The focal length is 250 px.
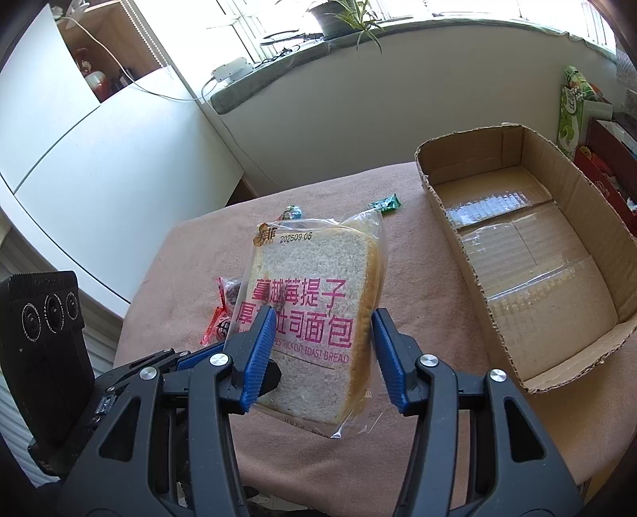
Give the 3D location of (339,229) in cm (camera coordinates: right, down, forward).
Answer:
(0.9, -1.1, 12.0)

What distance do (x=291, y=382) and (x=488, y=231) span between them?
22.6 centimetres

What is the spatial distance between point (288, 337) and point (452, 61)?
730 mm

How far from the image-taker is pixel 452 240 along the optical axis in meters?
0.188

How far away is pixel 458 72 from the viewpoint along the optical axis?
453mm

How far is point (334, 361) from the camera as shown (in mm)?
102

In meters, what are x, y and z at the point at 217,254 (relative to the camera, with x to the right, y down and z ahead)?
(-0.167, 0.006, 0.376)

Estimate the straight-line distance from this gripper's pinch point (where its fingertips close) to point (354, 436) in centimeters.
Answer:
11.4

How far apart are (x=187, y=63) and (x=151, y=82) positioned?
0.182 m

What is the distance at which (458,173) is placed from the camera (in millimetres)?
256

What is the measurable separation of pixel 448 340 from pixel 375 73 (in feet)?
2.124

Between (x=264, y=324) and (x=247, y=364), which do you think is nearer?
(x=247, y=364)

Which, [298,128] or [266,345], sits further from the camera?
[298,128]

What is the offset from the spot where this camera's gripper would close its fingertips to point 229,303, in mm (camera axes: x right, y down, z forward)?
(-104, 24, 135)

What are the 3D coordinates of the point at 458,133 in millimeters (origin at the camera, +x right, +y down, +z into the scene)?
(156, -133, 223)

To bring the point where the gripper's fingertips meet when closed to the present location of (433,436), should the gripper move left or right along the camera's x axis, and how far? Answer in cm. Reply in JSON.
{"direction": "right", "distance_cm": 2.7}

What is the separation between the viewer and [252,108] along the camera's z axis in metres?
0.644

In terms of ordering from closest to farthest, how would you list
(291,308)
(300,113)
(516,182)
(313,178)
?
(291,308) → (516,182) → (300,113) → (313,178)

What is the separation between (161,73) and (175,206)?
44.2 centimetres

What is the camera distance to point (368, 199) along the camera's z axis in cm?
31.2

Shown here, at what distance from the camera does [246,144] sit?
75.1cm

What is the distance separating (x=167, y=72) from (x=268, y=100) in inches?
14.37

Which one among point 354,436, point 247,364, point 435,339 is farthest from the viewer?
point 435,339

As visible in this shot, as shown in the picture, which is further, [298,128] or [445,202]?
[298,128]

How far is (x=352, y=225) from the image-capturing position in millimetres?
121

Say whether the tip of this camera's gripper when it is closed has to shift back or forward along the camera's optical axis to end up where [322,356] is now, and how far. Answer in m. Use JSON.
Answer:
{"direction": "back", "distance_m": 0.025}

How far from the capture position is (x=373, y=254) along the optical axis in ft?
0.355
